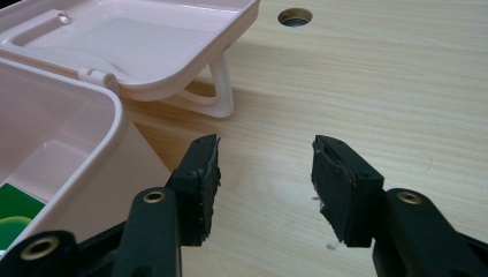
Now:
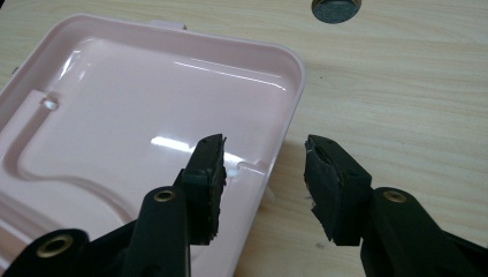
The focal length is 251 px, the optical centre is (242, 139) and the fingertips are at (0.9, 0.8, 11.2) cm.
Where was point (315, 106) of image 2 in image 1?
[275, 71]
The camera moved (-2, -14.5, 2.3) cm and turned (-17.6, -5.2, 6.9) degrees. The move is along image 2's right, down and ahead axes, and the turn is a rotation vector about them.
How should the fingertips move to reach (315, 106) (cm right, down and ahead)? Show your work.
Same point in image 1: (275, 71)
Lens distortion: small
Without the rotation = (275, 71) rotated by (17.6, 5.2, -6.9) degrees = (290, -30)
Parallax in y = -30 - 106 = -136 px
Pixels from centre = -30 - 139 = -169 px
Depth = (focal length * move down - pixels from centre * move ahead) / parallax = (251 * (-14.5) - (-169) * 2.3) / (-136) = (-3639.5 - (-388.7)) / (-136) = -3250.8 / (-136) = 23.9 cm
Right of the camera = (x - centre x) * depth / focal length = (315 - 242) * 23.9 / 251 = 7.0 cm
Down from the camera = (y - centre y) * depth / focal length = (106 - 139) * 23.9 / 251 = -3.1 cm
Offset = (right, down, depth) - fingertips = (7.0, -3.1, 23.9) - (0.9, 0.8, 11.2) = (6.1, -3.9, 12.7) cm
Would the fingertips close on that exact spot? no
